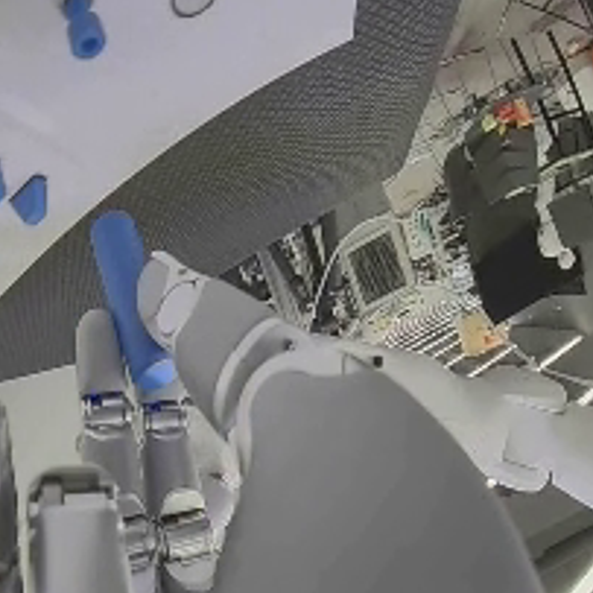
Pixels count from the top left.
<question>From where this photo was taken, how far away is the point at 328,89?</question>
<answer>From where the picture was taken, the point at 328,89 is about 0.322 m away.</answer>
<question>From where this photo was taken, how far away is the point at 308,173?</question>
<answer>From where the picture was taken, the point at 308,173 is about 0.473 m away.</answer>
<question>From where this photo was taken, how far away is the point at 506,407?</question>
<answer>From where the picture was taken, the point at 506,407 is about 0.392 m away.</answer>
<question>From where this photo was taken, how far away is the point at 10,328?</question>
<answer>From where the picture was taken, the point at 10,328 is about 0.356 m away.</answer>
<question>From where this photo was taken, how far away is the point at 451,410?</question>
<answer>From where the picture was taken, the point at 451,410 is about 0.358 m away.</answer>
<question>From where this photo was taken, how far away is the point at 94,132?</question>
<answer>From where the picture was taken, the point at 94,132 is about 0.208 m away.</answer>
